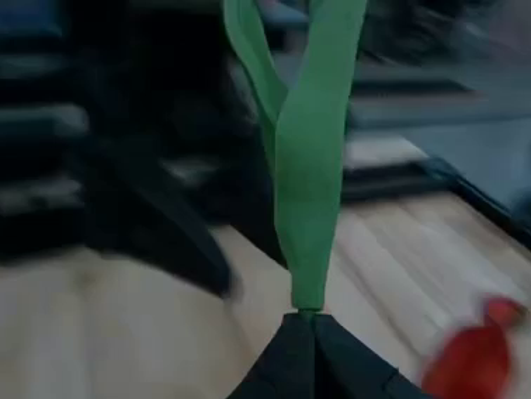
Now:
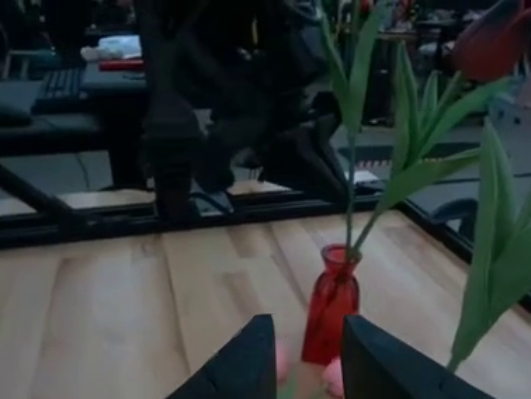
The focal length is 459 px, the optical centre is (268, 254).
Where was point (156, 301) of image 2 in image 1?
[222, 341]
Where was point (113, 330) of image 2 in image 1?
[180, 394]
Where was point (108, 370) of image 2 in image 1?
out of view
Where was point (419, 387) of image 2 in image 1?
on the gripper
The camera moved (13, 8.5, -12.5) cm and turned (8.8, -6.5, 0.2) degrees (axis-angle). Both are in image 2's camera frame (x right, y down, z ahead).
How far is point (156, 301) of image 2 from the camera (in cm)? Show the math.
Match in image 1: (222, 341)
Lens distortion: small
With the camera's turn undone = (222, 341) rotated by (-8.8, 6.5, -0.2) degrees = (274, 416)
Disparity in x = 274 - 156 = 118 px
Pixels from centre = 274 - 268 = 6 px
Depth = (focal length * move right - pixels from centre * move ahead) / disparity = (459 * 13 - 6 * (-12.5)) / 118 = (5967 - (-75)) / 118 = 6042 / 118 = 51.2 cm
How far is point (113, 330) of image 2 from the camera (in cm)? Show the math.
Match in image 1: (180, 394)
Lens distortion: small
With the camera's turn undone = (180, 394) rotated by (-8.8, 6.5, -0.2) degrees = (230, 473)
Disparity in y = 473 - 330 = 143 px
Pixels from centre = 473 - 254 = 219 px
Depth = (focal length * move down - pixels from centre * move ahead) / disparity = (459 * 8.5 - 219 * (-12.5)) / 143 = (3901.5 - (-2737.5)) / 143 = 6639 / 143 = 46.4 cm
